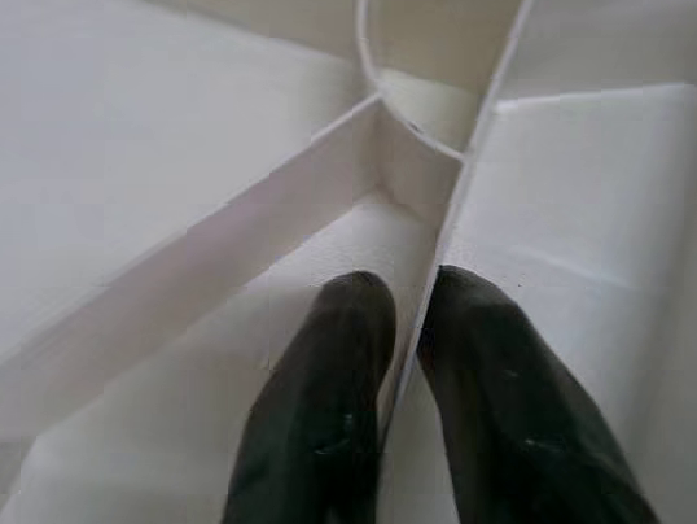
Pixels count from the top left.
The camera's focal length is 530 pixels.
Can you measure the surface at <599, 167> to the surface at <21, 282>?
Approx. 13.7 centimeters.
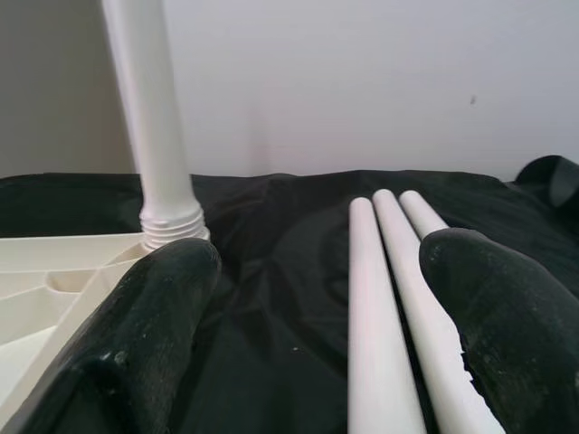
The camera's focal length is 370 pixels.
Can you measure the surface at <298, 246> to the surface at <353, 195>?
Approx. 13.4 centimeters.
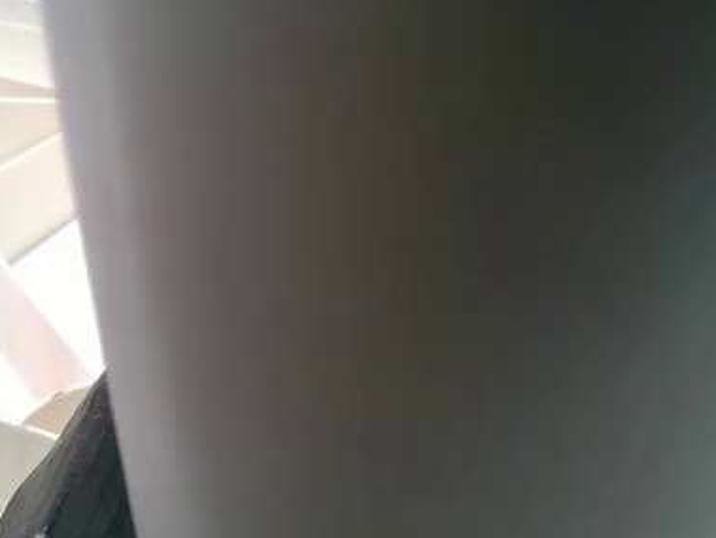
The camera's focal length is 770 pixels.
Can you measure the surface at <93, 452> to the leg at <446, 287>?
Approx. 3.6 centimeters.
